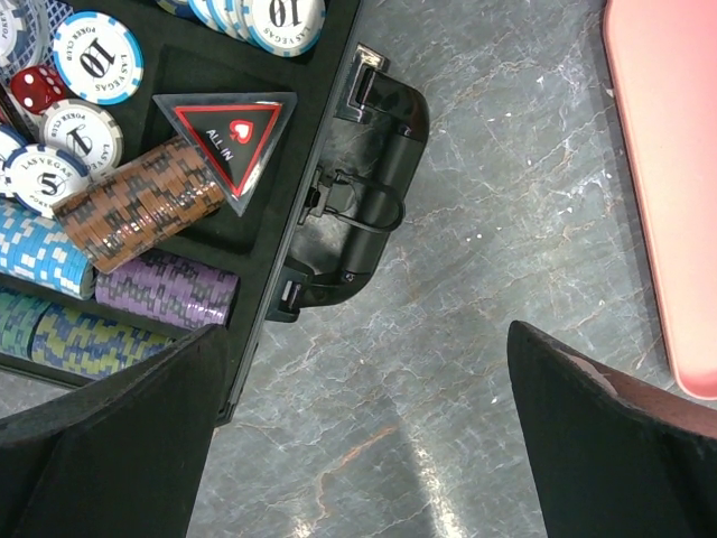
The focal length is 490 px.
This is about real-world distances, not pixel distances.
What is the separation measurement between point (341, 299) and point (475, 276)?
0.306 ft

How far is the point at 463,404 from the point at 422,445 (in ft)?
0.159

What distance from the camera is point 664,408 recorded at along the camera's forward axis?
8.0cm

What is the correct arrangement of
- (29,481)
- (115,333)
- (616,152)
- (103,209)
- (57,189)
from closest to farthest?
(29,481), (103,209), (57,189), (115,333), (616,152)

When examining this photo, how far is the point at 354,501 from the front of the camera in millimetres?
400

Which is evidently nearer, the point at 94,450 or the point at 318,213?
the point at 94,450

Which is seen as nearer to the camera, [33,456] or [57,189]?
[33,456]

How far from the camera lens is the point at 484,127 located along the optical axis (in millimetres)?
293

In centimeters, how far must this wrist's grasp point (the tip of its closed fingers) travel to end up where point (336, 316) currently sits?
19.0

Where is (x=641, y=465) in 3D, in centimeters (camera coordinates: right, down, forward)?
(4.5, 3.1, 7.6)

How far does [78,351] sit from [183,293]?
0.071 metres

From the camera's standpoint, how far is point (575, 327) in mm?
342

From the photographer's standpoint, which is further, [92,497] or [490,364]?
[490,364]

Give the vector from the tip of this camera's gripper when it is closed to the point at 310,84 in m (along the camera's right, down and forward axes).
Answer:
(-0.025, -0.108, 0.086)

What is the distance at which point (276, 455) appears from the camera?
38.2 centimetres

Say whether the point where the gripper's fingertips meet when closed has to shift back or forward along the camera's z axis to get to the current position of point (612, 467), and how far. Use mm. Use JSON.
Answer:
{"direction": "back", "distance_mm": 65}

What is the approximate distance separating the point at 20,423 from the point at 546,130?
29.6 cm

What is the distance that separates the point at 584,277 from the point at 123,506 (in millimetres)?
314

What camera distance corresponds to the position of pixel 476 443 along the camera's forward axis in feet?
1.244

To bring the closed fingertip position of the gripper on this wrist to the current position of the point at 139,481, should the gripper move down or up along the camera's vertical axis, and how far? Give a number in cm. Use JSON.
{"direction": "down", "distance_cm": 2.1}

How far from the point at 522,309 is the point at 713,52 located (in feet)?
0.630

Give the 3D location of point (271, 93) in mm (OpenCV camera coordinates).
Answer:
(-43, -86, 239)

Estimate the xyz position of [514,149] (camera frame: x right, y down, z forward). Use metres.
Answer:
(0.097, -0.074, 0.298)

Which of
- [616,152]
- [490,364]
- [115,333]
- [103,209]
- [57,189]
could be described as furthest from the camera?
[490,364]

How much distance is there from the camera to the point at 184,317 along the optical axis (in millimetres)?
262

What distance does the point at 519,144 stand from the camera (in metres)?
0.297

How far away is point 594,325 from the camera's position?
1.120 ft
